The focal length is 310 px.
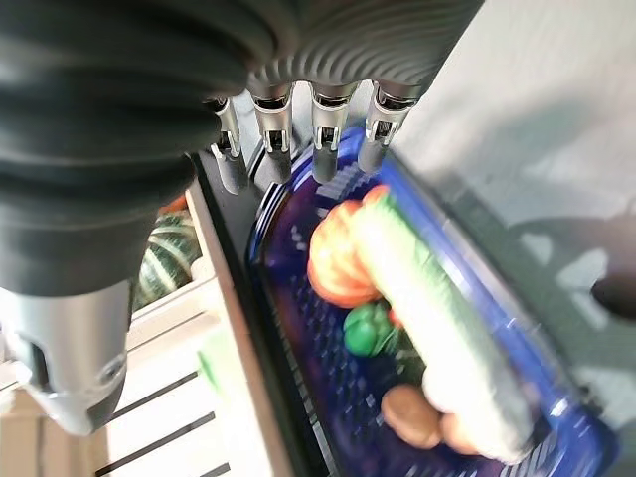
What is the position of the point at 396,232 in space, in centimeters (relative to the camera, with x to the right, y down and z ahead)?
(10.9, -2.8, 37.0)

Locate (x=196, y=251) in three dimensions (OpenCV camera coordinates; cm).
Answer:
(-17.8, -0.6, 52.6)

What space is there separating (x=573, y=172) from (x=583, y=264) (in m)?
0.157

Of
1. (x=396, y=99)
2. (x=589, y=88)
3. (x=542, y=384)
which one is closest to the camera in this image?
(x=396, y=99)

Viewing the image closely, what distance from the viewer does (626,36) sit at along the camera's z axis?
494 millimetres

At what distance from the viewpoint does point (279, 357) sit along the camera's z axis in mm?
471

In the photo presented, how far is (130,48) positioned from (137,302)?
1.709ft

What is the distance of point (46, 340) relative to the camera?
0.200 ft

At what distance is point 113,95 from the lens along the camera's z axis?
4.7 cm

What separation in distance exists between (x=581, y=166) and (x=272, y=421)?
631 millimetres

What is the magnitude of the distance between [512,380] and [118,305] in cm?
41.9

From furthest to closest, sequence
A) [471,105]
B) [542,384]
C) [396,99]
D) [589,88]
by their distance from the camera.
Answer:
[471,105] > [589,88] > [542,384] > [396,99]

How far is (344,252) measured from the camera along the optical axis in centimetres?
45.7

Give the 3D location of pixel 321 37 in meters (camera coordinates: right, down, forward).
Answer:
(0.004, -0.049, 0.071)

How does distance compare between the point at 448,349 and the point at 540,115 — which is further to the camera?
the point at 540,115

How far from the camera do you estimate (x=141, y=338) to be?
1.718 ft

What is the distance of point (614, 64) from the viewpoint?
505 millimetres

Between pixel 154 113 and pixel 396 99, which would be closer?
pixel 154 113

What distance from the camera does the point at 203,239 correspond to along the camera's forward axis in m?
0.523

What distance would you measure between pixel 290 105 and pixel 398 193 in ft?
0.812

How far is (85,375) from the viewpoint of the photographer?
0.068 m

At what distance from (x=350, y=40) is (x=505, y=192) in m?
0.653

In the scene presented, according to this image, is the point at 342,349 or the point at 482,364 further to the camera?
the point at 342,349
